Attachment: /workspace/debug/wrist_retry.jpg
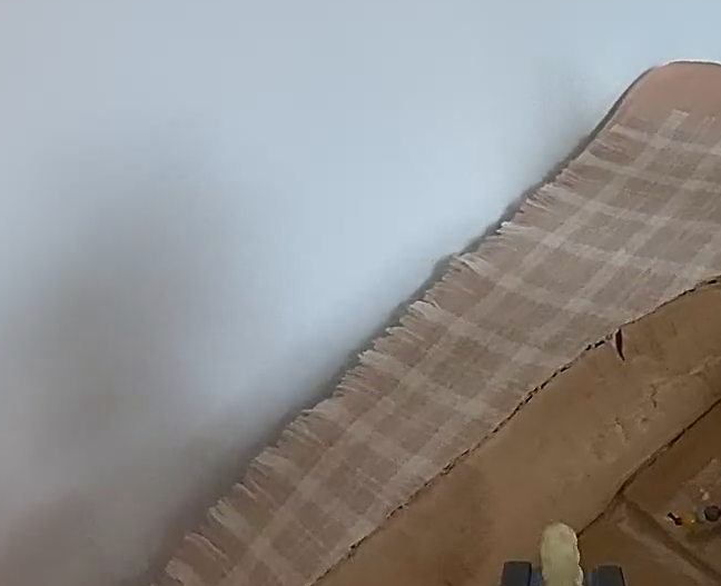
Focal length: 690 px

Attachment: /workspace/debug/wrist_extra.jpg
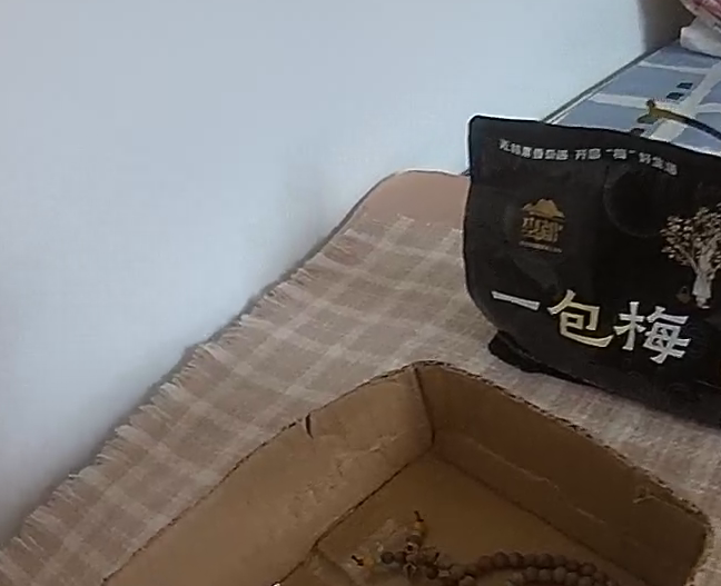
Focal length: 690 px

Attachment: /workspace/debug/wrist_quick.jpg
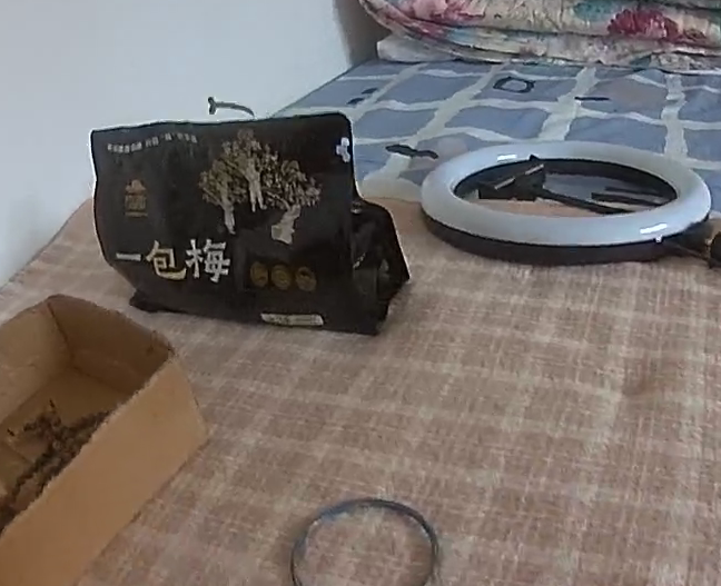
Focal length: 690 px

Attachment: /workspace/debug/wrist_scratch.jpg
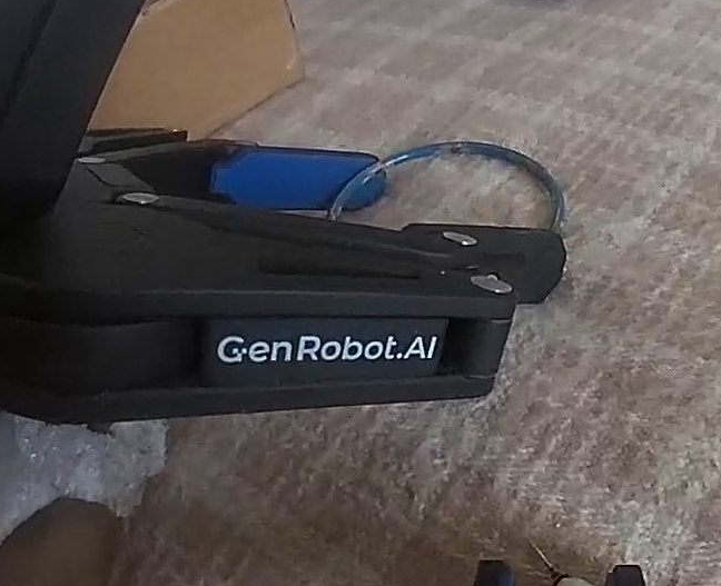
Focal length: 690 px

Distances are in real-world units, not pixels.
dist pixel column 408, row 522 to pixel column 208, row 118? Approximately 7.7 in.
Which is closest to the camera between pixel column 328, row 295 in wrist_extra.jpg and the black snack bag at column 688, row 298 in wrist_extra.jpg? The black snack bag at column 688, row 298 in wrist_extra.jpg, I think.
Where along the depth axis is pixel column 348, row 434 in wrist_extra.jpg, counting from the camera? 12.3 in.
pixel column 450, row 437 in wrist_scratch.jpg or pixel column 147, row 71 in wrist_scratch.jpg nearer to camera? Pixel column 450, row 437 in wrist_scratch.jpg is nearer the lens.
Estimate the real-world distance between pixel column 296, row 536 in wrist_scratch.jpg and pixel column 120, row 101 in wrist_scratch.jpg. It's about 7.0 in.
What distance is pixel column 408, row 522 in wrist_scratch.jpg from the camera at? The camera is 5.3 in from pixel column 408, row 522 in wrist_scratch.jpg.
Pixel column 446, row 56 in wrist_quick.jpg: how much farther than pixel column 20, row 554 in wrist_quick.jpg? Depth difference is 34.5 in.
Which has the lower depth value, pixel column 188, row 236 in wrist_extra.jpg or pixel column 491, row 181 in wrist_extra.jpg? Pixel column 491, row 181 in wrist_extra.jpg.
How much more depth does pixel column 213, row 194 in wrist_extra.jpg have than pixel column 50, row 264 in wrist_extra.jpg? Around 3.4 in, I think.
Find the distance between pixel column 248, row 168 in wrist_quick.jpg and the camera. Roughly 17.2 in from the viewpoint.
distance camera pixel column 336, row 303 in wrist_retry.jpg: Looks like 15.7 in.
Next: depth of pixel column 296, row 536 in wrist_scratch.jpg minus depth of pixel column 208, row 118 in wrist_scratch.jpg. -5.2 in, approximately.
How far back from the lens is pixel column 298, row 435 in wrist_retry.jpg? 14.2 in.
